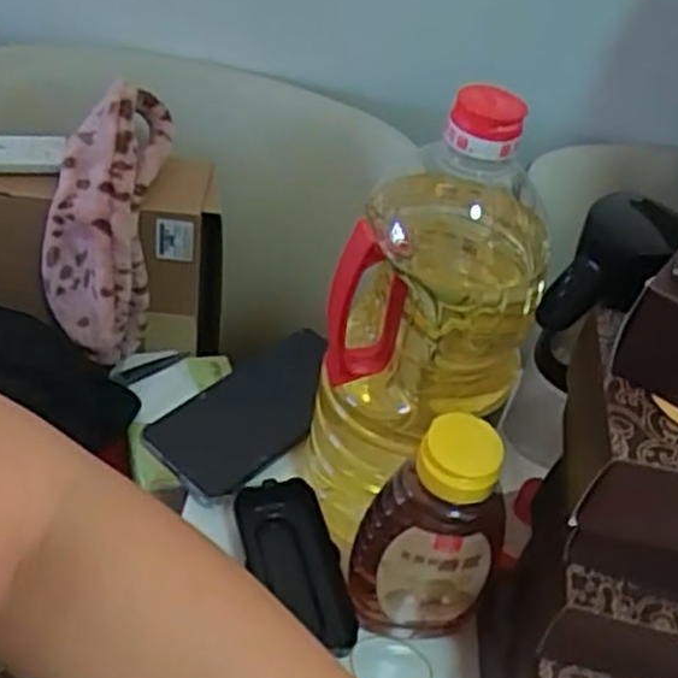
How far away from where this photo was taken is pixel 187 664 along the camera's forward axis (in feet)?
0.984

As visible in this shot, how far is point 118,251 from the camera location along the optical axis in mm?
634

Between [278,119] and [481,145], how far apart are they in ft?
1.541

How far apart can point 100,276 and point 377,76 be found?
308 millimetres

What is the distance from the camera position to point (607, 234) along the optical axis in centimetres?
39.5

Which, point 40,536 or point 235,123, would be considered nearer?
point 40,536

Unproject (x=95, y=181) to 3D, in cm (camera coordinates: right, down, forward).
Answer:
(-18.7, -12.2, 62.9)

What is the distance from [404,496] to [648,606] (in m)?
0.120

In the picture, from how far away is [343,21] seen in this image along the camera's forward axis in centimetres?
63.1

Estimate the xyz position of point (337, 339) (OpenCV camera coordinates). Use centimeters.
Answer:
(-0.1, 0.0, 44.9)

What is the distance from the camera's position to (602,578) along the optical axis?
0.379 metres

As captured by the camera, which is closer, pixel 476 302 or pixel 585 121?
pixel 476 302

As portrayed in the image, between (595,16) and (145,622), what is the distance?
0.557 m

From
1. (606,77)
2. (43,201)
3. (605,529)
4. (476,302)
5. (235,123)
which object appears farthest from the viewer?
(235,123)

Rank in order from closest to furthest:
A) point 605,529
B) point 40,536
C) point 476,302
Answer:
point 40,536, point 605,529, point 476,302

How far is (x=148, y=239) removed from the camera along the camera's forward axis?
0.673 m

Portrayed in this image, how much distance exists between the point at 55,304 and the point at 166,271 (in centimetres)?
9.3

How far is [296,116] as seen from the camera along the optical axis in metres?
0.786

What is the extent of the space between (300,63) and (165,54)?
0.134m

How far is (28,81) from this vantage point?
0.767m

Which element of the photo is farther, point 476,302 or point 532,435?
point 532,435

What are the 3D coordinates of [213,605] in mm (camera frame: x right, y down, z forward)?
(-46, 96, 311)

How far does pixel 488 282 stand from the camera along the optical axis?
41.8 cm
